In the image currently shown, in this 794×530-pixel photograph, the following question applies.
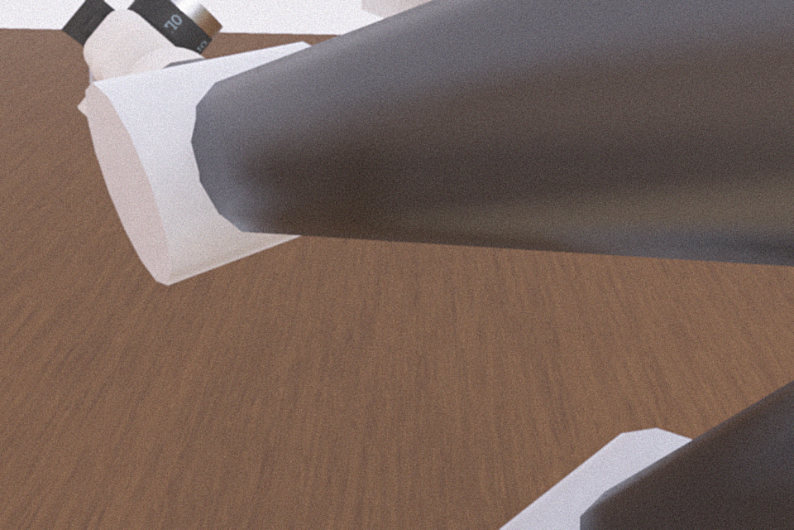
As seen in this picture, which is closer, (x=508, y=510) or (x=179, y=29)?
(x=179, y=29)

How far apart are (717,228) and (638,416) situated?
1.505 metres

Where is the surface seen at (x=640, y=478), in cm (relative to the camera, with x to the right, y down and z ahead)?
(8.8, 7.7, 22.5)

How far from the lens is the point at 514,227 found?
0.542 feet

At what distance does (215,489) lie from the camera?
1317 millimetres

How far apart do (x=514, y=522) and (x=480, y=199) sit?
0.560 ft

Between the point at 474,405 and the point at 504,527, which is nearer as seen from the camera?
the point at 504,527

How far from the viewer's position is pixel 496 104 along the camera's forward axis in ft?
0.481

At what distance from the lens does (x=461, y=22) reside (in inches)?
6.28

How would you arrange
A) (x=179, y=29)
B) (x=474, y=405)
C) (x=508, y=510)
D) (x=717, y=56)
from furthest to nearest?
(x=474, y=405)
(x=508, y=510)
(x=179, y=29)
(x=717, y=56)

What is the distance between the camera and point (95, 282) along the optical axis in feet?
6.220

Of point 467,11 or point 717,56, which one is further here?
point 467,11

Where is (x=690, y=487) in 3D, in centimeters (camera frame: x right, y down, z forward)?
(8.7, 6.6, 18.5)

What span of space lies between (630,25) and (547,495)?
22.2 centimetres

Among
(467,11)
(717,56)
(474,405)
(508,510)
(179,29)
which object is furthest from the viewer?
(474,405)

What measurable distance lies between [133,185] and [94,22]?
9.08 inches

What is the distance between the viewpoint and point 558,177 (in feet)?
0.463

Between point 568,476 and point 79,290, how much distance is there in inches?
73.94

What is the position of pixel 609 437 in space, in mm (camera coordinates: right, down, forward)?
(490, 397, 1439)

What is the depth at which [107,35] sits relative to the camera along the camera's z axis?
43.0cm

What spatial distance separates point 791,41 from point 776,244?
39mm

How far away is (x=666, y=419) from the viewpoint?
1.484 metres

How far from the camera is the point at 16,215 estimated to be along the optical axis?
7.248 feet
